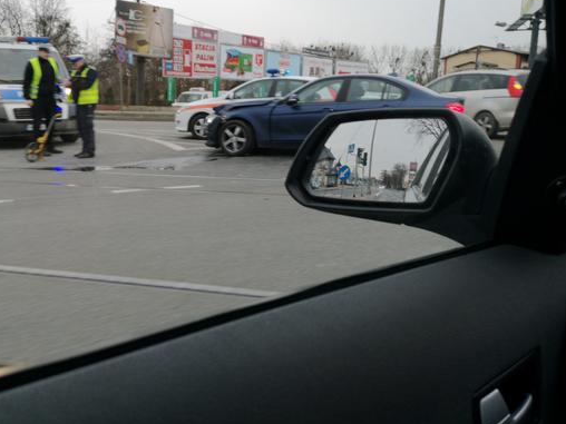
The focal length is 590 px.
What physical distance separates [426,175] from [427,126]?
0.15 m

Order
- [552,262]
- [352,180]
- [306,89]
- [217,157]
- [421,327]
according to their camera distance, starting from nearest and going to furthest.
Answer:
[421,327], [552,262], [352,180], [306,89], [217,157]

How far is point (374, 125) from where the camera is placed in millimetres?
1788

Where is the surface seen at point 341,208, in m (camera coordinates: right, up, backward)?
(0.17, 0.01, -1.76)

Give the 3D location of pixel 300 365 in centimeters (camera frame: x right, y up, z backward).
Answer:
(3, -25, -96)

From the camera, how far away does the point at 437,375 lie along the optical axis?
3.58ft

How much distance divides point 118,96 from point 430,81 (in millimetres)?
33242

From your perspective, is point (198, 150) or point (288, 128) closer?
point (288, 128)

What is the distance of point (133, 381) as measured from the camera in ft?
2.63

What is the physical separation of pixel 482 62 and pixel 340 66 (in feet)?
4.29

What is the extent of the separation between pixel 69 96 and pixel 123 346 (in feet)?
38.3

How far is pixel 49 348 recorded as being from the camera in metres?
2.13

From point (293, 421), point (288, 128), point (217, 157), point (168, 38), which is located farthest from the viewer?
point (168, 38)

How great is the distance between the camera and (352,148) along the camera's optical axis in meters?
1.76

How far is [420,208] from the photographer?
5.26ft

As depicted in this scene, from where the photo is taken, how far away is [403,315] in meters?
1.17

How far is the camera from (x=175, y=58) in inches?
2018

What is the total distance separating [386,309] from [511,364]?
1.00 ft

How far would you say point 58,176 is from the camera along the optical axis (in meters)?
8.47

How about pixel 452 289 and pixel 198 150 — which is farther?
pixel 198 150

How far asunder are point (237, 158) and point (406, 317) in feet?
28.9

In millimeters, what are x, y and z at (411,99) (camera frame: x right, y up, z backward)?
(432, 378, -1967)

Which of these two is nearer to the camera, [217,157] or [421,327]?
[421,327]
